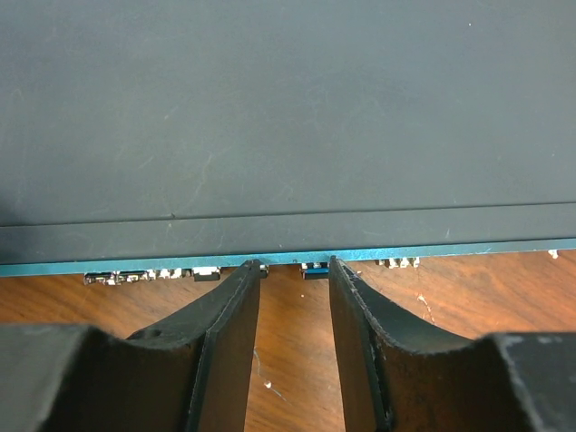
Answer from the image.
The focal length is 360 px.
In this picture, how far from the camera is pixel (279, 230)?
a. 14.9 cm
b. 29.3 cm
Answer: a
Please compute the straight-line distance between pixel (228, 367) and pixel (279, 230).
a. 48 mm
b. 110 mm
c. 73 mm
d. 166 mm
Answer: c
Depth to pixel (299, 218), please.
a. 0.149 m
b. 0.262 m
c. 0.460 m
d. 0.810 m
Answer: a
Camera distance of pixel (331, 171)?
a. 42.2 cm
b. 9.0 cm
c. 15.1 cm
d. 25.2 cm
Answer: c
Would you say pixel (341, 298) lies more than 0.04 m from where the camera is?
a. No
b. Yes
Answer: b
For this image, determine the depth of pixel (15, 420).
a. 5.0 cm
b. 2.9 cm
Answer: b
